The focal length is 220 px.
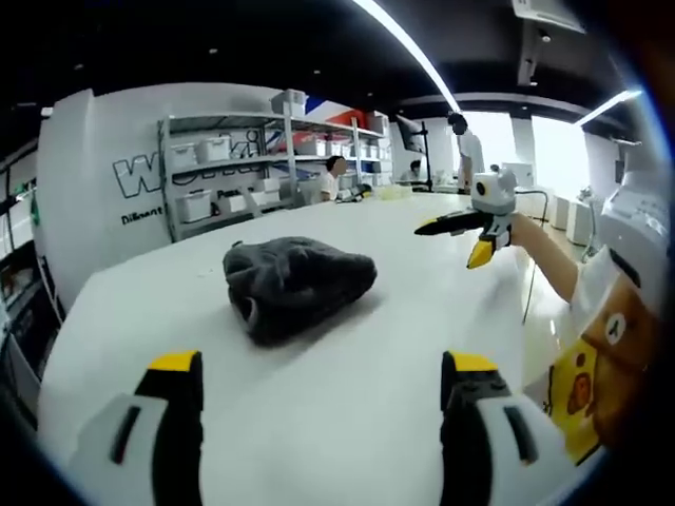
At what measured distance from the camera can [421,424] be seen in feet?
0.425

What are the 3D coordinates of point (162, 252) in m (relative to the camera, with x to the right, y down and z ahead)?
(-0.746, -0.011, 0.758)

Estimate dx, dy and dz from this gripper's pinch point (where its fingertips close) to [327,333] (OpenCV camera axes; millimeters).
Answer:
(-6, 46, 137)

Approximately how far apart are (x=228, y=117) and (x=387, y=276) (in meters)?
2.718

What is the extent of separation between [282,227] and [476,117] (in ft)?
20.401

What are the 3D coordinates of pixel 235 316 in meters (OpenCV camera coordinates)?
(-0.149, 0.093, 0.304)

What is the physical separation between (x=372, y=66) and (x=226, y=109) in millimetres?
2877

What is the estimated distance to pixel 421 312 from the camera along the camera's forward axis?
28.0 cm

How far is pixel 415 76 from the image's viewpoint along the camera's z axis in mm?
3381

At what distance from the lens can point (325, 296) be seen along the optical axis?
263 millimetres

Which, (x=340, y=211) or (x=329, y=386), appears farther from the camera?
(x=340, y=211)

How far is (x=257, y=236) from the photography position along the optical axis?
0.798 m

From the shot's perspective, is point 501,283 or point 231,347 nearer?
point 231,347

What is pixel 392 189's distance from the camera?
1546 mm

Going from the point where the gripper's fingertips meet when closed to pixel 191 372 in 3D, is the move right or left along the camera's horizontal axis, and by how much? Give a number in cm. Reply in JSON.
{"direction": "left", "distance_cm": 6.3}

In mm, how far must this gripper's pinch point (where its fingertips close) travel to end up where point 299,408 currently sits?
95

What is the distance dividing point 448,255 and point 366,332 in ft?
1.033

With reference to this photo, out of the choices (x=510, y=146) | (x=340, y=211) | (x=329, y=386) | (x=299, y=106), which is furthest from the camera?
(x=510, y=146)

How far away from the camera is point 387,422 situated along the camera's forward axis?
13.8 centimetres

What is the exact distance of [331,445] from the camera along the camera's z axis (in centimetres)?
12.3

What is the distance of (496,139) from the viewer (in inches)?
159.01

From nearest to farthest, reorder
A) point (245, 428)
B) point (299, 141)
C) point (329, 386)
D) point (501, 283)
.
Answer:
point (245, 428) → point (329, 386) → point (501, 283) → point (299, 141)

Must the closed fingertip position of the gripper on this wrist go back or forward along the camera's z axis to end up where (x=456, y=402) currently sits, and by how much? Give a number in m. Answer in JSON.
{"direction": "back", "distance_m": 0.061}

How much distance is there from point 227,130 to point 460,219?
3.108 metres

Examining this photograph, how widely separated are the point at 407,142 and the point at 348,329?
7.430ft

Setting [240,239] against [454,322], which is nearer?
[454,322]

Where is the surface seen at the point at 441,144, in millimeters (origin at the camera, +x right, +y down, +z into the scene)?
(2890, -2973, 4986)
